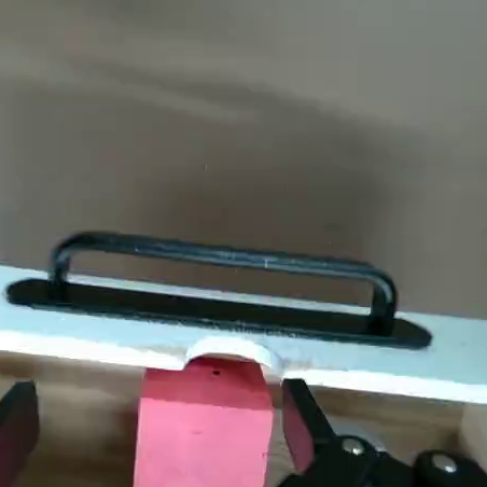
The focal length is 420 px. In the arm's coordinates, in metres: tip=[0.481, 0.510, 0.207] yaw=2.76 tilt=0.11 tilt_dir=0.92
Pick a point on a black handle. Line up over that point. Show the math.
Black handle: pixel (85, 241)
Going straight down, the gripper lands at: (166, 363)
Gap right in the picture ≈ -0.041 m
Gap up in the picture ≈ 0.042 m
Picture right, in the arm's axes = (cos(yaw), sin(yaw)) = (cos(2.76), sin(2.76)) = (-0.928, 0.372)
Picture up, in the arm's axes = (-sin(yaw), cos(yaw)) = (-0.372, -0.928)
Move = gap right × picture right + gap up × picture up = -0.041 × (-0.928, 0.372) + 0.042 × (-0.372, -0.928) = (0.022, -0.054) m
New position = tip + move = (0.481, 0.510) + (0.022, -0.054) = (0.503, 0.456) m
Distance to move = √(0.022² + (-0.054)²) = 0.058 m
Already lined up (within 0.02 m)? 0.058 ≥ 0.02, so no
